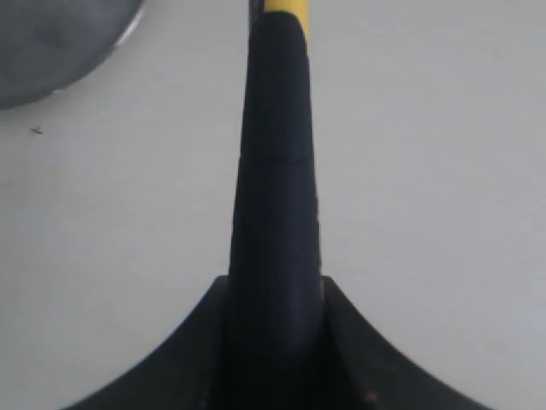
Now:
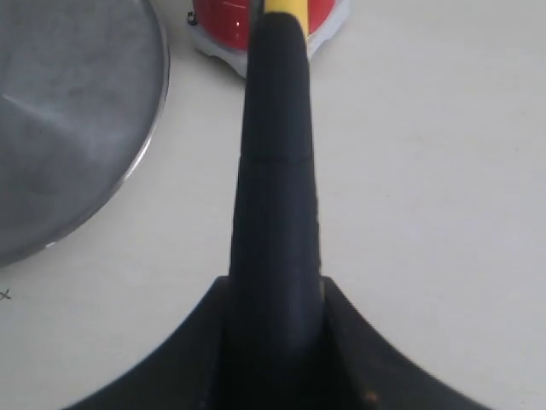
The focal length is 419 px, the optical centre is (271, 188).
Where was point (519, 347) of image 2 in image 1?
[471, 154]
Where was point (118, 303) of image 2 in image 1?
[139, 132]
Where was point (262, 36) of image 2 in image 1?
moved
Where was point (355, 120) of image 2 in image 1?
out of view
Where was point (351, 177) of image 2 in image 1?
[339, 25]
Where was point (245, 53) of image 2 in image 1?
out of view
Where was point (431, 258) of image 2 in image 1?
[403, 89]
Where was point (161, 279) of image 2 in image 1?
[176, 112]
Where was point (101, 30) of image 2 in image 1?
out of view
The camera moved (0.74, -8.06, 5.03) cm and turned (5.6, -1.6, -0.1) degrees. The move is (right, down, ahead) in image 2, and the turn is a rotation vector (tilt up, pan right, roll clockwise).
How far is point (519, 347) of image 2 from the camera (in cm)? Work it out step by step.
In image 1: (471, 154)
Lens distortion: small
Without the rotation = (471, 154) rotated by (-5.6, 1.6, 0.1) degrees = (485, 195)
Disparity in y = 195 - 347 = -152 px
Pixels from centre = 195 - 188 = 7 px
Depth = (focal length * move down - pixels from centre * move ahead) / disparity = (419 * (-8.06) - 7 * 5.03) / (-152) = (-3377.14 - 35.21) / (-152) = -3412.35 / (-152) = 22.4 cm
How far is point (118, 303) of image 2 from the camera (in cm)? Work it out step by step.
In image 1: (139, 132)
Lens distortion: small
Without the rotation = (139, 132) rotated by (-5.6, 1.6, 0.1) degrees = (153, 173)
Disparity in y = 173 - 303 = -130 px
Pixels from centre = 173 - 188 = -15 px
Depth = (focal length * move down - pixels from centre * move ahead) / disparity = (419 * (-8.06) - (-15) * 5.03) / (-130) = (-3377.14 - (-75.45)) / (-130) = -3301.69 / (-130) = 25.4 cm
